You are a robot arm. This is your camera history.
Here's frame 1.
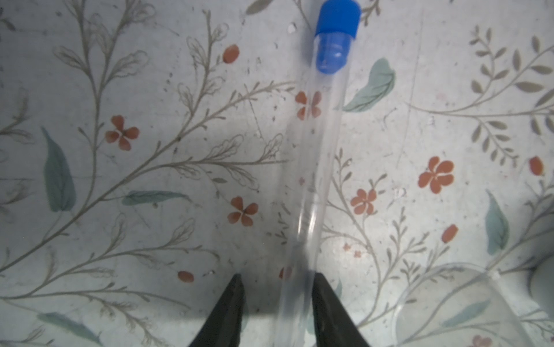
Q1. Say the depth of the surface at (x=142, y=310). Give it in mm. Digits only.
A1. 99

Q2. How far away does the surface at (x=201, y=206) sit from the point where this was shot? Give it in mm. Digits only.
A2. 92

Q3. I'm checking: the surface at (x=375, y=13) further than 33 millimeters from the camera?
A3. yes

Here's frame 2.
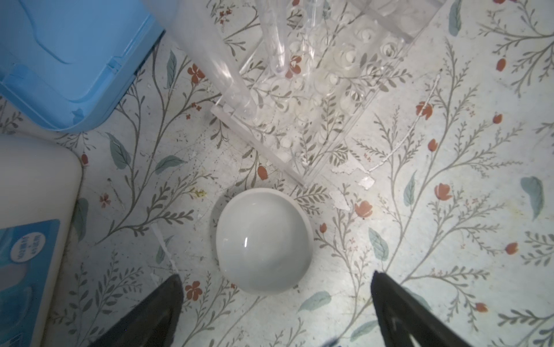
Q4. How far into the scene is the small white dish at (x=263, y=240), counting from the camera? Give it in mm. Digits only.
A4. 142

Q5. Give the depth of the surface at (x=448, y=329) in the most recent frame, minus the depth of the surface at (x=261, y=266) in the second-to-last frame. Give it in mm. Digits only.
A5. -34

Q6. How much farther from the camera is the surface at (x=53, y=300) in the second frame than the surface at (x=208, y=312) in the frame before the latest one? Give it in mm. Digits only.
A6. 63

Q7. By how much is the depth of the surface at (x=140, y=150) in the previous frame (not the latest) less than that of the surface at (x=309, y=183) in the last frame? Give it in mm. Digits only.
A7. 60

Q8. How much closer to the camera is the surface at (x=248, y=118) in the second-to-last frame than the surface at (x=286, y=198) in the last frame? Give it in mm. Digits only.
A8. 40

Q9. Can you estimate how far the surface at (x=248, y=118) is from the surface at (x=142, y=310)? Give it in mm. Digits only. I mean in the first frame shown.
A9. 105

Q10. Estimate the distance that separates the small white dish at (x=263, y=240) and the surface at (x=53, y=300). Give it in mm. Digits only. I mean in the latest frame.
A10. 187

